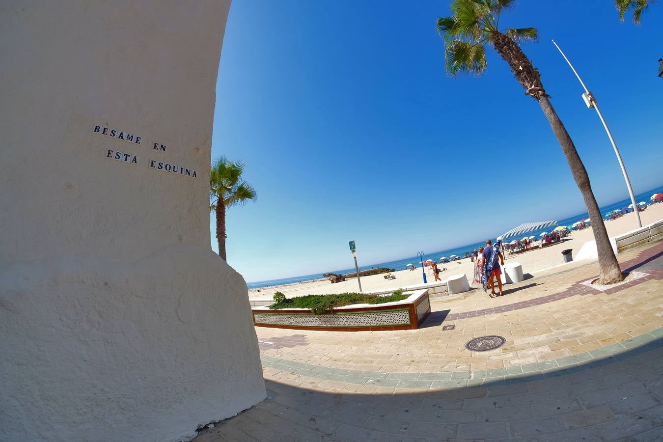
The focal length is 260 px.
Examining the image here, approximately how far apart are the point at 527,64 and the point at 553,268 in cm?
796

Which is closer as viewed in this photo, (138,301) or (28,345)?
(28,345)

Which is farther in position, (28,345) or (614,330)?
(614,330)

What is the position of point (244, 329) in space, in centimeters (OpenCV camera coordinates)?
(-127, 160, 377)

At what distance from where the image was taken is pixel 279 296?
11336mm

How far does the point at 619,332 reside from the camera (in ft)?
12.9

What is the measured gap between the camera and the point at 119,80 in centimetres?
332

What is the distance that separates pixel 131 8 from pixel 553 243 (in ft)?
106

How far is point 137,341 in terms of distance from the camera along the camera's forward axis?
9.77 ft

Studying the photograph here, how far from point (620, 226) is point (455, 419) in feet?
102

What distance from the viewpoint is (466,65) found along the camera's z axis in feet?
29.6

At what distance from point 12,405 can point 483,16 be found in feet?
40.7

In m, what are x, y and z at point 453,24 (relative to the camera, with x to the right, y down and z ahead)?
(4.01, -6.49, 8.49)

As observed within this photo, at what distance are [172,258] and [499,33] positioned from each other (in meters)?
10.6

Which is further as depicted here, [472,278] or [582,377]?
[472,278]

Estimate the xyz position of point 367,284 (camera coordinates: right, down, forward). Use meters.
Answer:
(3.29, 5.88, 23.80)

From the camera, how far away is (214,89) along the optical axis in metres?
4.05

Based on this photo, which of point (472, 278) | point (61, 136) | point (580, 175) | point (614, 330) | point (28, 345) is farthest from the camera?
point (472, 278)

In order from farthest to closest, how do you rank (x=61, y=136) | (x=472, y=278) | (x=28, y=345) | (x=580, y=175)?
1. (x=472, y=278)
2. (x=580, y=175)
3. (x=61, y=136)
4. (x=28, y=345)

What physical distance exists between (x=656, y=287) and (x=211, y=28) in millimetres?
9739

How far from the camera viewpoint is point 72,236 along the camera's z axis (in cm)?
285

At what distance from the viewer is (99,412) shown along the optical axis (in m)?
2.67

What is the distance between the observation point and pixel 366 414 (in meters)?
3.16
